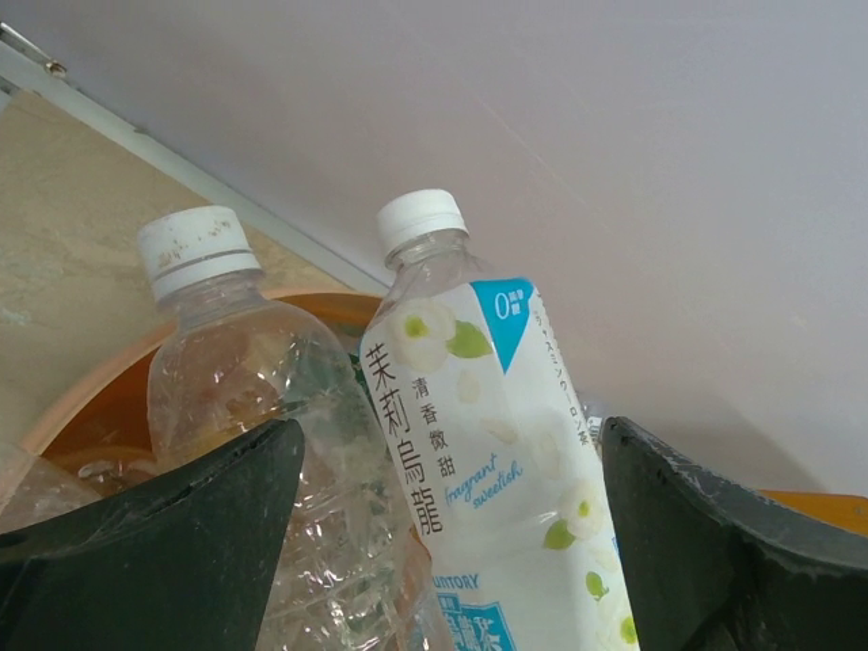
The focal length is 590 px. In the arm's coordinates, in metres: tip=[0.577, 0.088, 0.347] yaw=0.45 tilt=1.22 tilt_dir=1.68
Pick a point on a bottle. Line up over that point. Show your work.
Bottle: at (468, 380)
Going straight down, the gripper lands at: (352, 434)
Offset right in the picture ≈ 0.014 m
Offset up in the picture ≈ 0.014 m
Picture right, in the arm's axes = (cos(yaw), sin(yaw)) = (cos(0.45), sin(0.45)) = (0.900, 0.435)
Picture up, in the arm's axes = (-sin(yaw), cos(yaw)) = (-0.435, 0.900)
Move = offset right * picture right + offset up * picture up = 0.014 * (0.900, 0.435) + 0.014 * (-0.435, 0.900) = (0.007, 0.019) m
New position = tip + move = (0.577, 0.088) + (0.007, 0.019) = (0.584, 0.107) m
Length of the move = sqrt(0.007^2 + 0.019^2) = 0.02025 m
Already lined up (within 0.02 m)? 0.02025 >= 0.02, so no
